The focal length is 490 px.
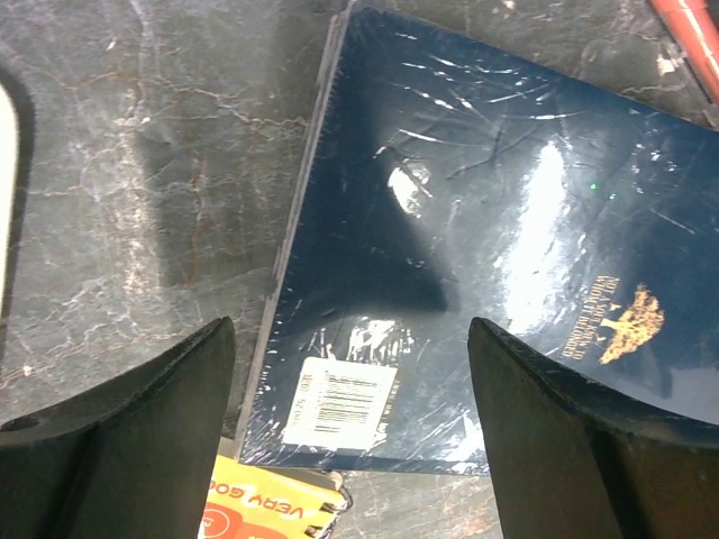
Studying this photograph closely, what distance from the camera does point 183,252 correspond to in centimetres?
15.5

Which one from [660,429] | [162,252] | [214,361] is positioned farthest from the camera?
[162,252]

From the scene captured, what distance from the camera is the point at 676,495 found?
55 millimetres

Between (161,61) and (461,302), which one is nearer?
(161,61)

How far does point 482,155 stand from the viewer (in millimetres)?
144

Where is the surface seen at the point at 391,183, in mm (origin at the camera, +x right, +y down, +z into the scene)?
(9, -25, 140)

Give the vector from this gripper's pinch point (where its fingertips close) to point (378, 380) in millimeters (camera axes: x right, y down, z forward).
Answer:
(9, 18, 14)

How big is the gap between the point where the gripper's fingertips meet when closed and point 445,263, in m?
0.04

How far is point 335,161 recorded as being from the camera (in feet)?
0.44

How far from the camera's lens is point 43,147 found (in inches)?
5.30

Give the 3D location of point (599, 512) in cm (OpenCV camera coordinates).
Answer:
(3.5, 3.5, 7.0)

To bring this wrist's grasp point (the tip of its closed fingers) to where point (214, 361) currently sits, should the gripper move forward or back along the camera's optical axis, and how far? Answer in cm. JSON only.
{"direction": "back", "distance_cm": 2.3}

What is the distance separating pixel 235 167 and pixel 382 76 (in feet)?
0.17

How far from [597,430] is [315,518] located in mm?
155

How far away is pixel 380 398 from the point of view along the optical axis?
0.17 m

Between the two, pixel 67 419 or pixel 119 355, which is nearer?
pixel 67 419

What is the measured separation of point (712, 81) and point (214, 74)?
0.552 ft

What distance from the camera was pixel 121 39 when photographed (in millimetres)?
129

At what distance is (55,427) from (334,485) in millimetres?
146

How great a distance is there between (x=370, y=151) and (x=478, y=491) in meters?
0.17

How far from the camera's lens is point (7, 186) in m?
0.13

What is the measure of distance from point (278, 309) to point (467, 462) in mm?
99

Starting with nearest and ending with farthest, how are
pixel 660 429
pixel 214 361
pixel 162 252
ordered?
1. pixel 660 429
2. pixel 214 361
3. pixel 162 252

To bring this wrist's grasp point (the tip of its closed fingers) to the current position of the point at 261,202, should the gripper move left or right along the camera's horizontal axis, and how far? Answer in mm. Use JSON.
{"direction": "left", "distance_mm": 29}

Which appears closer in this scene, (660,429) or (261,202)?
(660,429)

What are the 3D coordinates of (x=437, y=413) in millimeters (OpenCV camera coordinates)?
(28, 52, 174)

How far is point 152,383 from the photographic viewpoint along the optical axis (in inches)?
3.68
